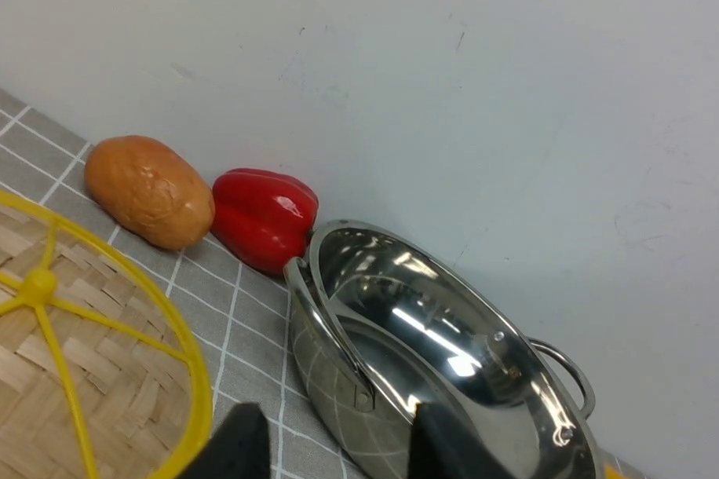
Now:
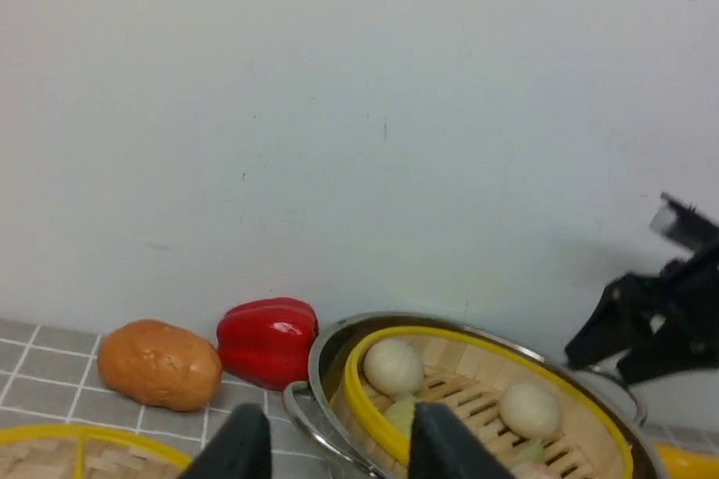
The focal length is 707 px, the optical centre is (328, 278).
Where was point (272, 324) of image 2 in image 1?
[276, 197]
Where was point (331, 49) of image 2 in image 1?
out of view
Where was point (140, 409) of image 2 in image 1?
[115, 227]
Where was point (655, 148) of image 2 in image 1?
[699, 168]
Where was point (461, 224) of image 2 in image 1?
[491, 172]
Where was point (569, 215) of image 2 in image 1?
[594, 204]
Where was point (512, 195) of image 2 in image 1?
[551, 161]
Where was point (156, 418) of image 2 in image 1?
[129, 242]
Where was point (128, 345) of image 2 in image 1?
[127, 155]
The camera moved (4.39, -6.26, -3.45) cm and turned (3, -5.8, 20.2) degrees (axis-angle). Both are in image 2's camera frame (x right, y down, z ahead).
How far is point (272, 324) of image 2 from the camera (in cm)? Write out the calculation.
Same point in image 1: (276, 197)
Lens distortion: small
Corrected for the turn = (276, 197) rotated by (-3, 5.8, -20.2) degrees = (328, 244)
Parallax in y = 244 - 324 = -80 px
Pixels from centre = 244 - 278 = -34 px
Depth = (focal length * move down - pixels from centre * move ahead) / parallax = (707 * (-6.26) - (-34) * (-3.45)) / (-80) = (-4425.82 - 117.3) / (-80) = -4543.12 / (-80) = 56.8 cm
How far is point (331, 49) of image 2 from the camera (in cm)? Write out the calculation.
Same point in image 1: out of view, so can't triangulate
Estimated depth ~ 51.6 cm
